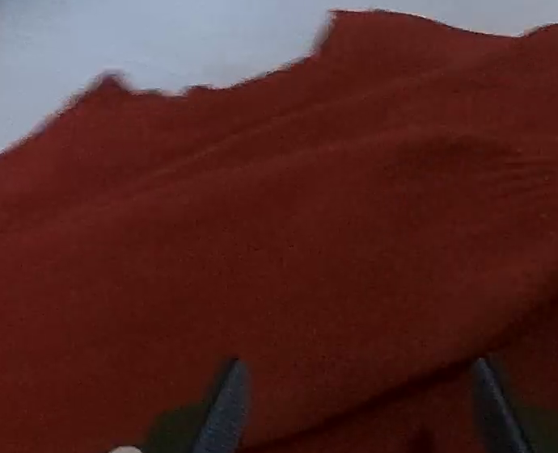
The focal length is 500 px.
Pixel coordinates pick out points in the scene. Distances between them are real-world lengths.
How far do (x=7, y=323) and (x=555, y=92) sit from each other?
0.285 m

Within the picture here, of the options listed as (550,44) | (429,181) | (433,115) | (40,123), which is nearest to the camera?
(429,181)

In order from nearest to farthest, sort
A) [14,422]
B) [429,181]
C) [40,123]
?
[14,422], [429,181], [40,123]

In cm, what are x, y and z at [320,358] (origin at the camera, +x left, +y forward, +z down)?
(-1.3, 15.9, 4.3)

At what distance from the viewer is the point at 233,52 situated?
295mm

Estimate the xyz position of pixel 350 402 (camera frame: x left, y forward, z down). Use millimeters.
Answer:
(-22, 151, 56)

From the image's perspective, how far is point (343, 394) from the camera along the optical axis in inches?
6.00

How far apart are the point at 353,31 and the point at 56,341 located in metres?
0.223

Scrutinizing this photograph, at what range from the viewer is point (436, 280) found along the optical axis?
17.0 cm

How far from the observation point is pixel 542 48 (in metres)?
0.247

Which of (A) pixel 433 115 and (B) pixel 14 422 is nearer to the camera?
(B) pixel 14 422

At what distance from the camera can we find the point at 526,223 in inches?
7.00

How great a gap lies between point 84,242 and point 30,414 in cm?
7.4

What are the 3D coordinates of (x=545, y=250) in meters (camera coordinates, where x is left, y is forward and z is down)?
(-0.102, 0.171, 0.009)

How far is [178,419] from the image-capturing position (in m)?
0.091

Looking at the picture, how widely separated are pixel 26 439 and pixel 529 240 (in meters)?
0.202

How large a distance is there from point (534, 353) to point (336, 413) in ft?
0.241

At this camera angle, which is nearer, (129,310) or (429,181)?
(129,310)

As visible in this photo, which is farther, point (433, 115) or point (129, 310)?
point (433, 115)

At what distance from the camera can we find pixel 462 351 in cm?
15.6

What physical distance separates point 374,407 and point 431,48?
0.201 metres

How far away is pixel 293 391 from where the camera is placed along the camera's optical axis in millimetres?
153

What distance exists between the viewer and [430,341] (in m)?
0.158
